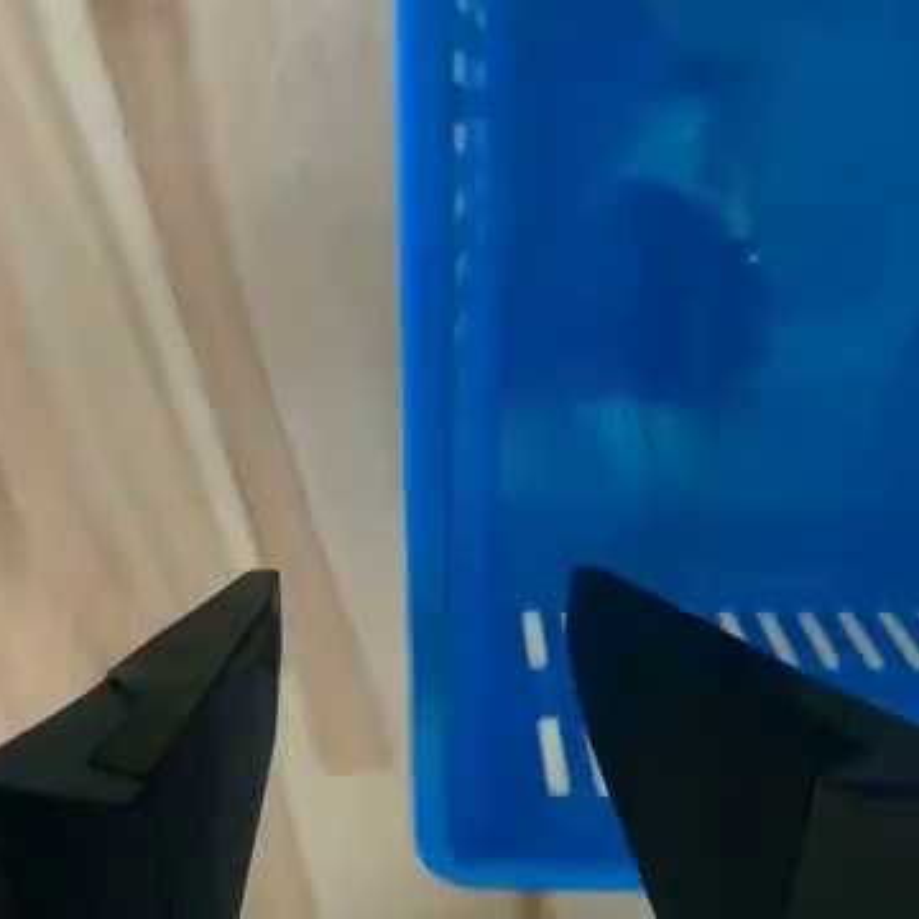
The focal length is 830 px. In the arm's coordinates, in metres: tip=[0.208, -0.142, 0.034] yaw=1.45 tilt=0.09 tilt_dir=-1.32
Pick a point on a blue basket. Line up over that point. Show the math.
Blue basket: pixel (787, 231)
Where the gripper would land: (435, 610)
Offset right in the image ≈ 0.055 m
Offset up in the image ≈ 0.044 m
Image right, in the arm's axes = (cos(yaw), sin(yaw)) = (cos(1.45), sin(1.45)) = (0.121, 0.993)
Image up, in the arm's axes = (-sin(yaw), cos(yaw)) = (-0.993, 0.121)
Move = offset right × image right + offset up × image up = 0.055 × (0.121, 0.993) + 0.044 × (-0.993, 0.121) = (-0.037, 0.060) m
Goal = tip + move = (0.208, -0.142) + (-0.037, 0.060) = (0.171, -0.082) m
Length of the move = √((-0.037)² + 0.060²) = 0.070 m
Already lined up (within 0.02 m)? 0.070 ≥ 0.02, so no
